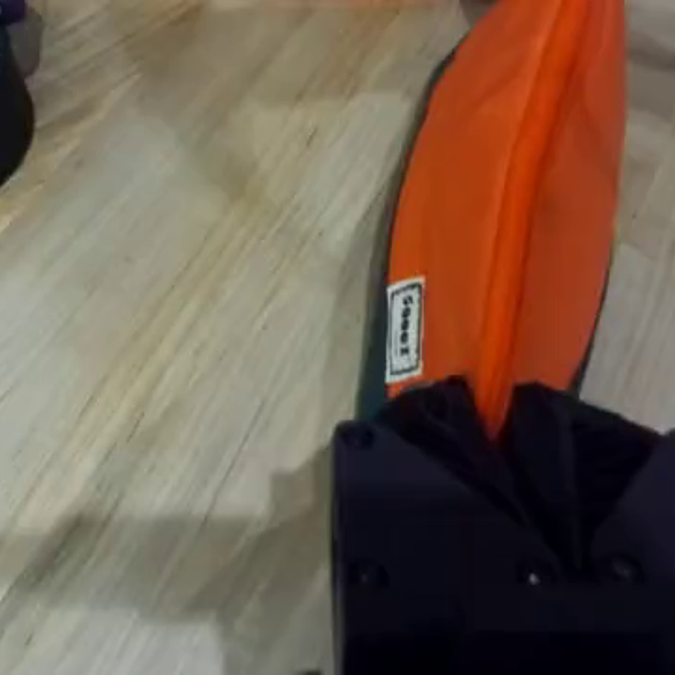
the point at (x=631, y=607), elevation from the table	0.193 metres
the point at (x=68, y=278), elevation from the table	0.000 metres
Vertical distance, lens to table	0.268 metres
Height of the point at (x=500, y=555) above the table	0.179 metres
